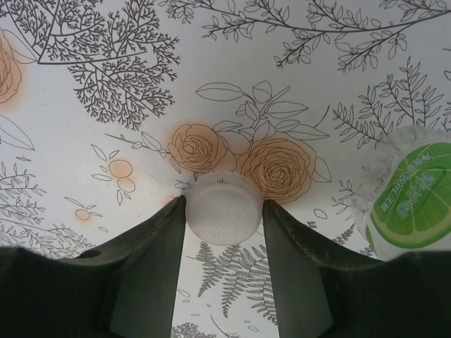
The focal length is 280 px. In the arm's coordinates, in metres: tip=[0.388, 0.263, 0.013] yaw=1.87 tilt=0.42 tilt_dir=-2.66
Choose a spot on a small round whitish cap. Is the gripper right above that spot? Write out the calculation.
Small round whitish cap: pixel (224, 202)
Where the gripper would land: (223, 203)
Error right in the image: about 0.002 m
Error up in the image: about 0.009 m
Image right, in the arm's axes = (cos(yaw), sin(yaw)) = (cos(1.87), sin(1.87)) = (-0.295, 0.956)
Image up, in the arm's axes = (-sin(yaw), cos(yaw)) = (-0.956, -0.295)
Move = error right * image right + error up * image up = 0.002 * (-0.295, 0.956) + 0.009 * (-0.956, -0.295) = (-0.009, -0.001) m
New position = tip + move = (0.388, 0.263) + (-0.009, -0.001) = (0.379, 0.262) m
Length of the move = sqrt((-0.009)^2 + (-0.001)^2) = 0.009 m
Lined up (within 0.02 m)? 0.009 < 0.02, so yes
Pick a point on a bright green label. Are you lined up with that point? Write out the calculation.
Bright green label: pixel (411, 216)
Where the gripper would land: (223, 203)
Error right in the image: about 0.069 m
Error up in the image: about 0.027 m (measured in the arm's xy plane; from this camera angle, the point appears below the landing spot)
Image right, in the arm's axes = (cos(yaw), sin(yaw)) = (cos(1.87), sin(1.87)) = (-0.295, 0.956)
Image up, in the arm's axes = (-sin(yaw), cos(yaw)) = (-0.956, -0.295)
Move = error right * image right + error up * image up = 0.069 * (-0.295, 0.956) + 0.027 * (-0.956, -0.295) = (-0.046, 0.058) m
New position = tip + move = (0.388, 0.263) + (-0.046, 0.058) = (0.342, 0.321) m
Length of the move = sqrt((-0.046)^2 + 0.058^2) = 0.074 m
Lined up (within 0.02 m)? 0.074 >= 0.02, so no
